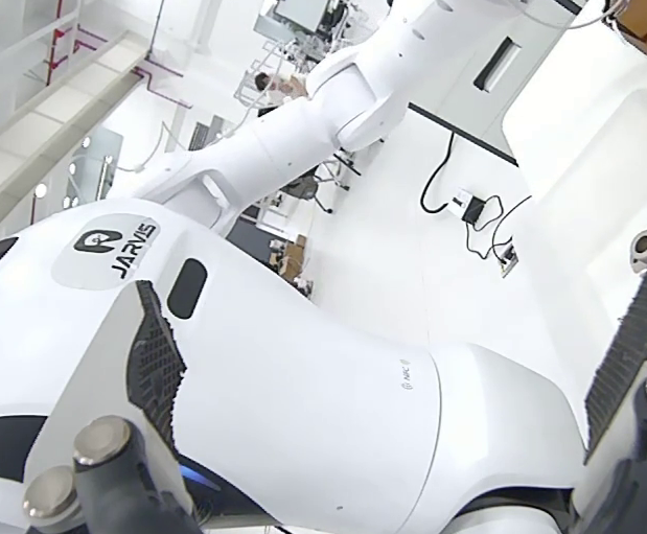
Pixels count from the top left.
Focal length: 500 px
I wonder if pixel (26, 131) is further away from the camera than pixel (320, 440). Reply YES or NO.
YES
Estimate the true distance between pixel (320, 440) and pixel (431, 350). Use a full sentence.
A straight line from pixel (320, 440) to pixel (431, 350) would be 17.7 centimeters long.
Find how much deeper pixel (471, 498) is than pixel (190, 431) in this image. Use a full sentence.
With pixel (190, 431) set to zero depth, pixel (471, 498) sits at 6.8 centimeters.
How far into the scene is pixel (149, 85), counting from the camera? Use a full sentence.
The z-distance from the camera to pixel (149, 85) is 666.1 centimeters.
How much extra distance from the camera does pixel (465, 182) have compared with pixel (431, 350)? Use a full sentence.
The camera's distance to pixel (465, 182) is greater than its distance to pixel (431, 350) by 190.5 centimeters.
